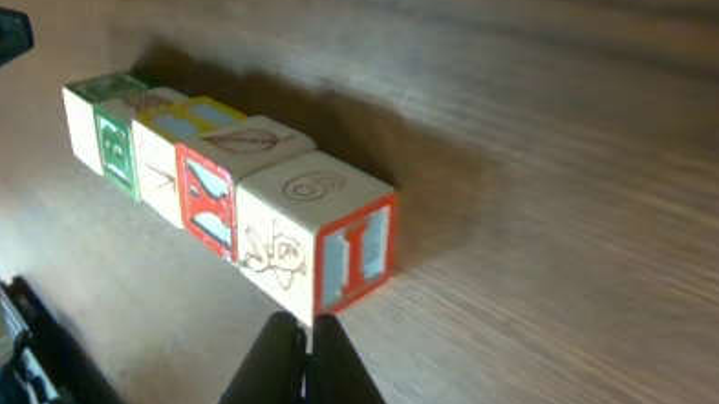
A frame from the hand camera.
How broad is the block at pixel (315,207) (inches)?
about 2 inches
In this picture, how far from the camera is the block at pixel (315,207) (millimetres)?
about 144 millimetres
